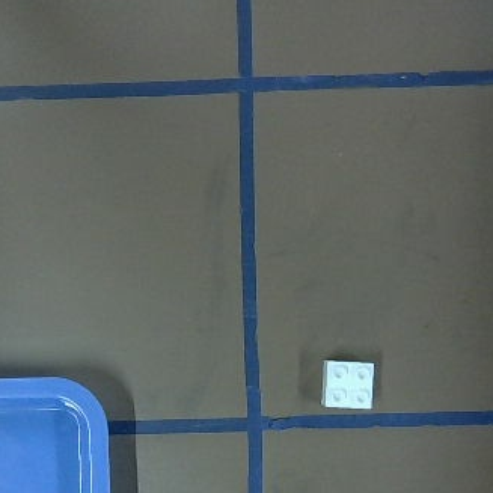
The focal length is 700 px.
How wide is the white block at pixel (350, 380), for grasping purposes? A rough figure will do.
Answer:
0.03 meters.
